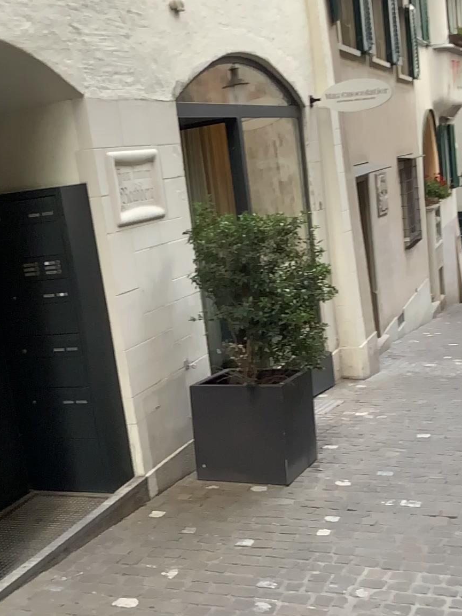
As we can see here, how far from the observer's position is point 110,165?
4.80 meters

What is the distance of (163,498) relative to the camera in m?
4.84

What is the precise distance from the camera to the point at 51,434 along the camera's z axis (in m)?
4.75

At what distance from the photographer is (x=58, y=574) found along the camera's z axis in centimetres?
383

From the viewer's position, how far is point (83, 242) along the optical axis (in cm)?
458

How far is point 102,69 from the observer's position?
4.73 m

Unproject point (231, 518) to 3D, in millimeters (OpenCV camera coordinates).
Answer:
(1, 1110, 4444)

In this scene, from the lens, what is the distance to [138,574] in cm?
377

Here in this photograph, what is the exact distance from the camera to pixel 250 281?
492 centimetres

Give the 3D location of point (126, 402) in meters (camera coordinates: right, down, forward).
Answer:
(-0.59, 0.53, 4.77)

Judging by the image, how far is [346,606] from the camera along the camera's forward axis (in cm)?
331

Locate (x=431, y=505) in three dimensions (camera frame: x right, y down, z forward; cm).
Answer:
(104, 103, 440)
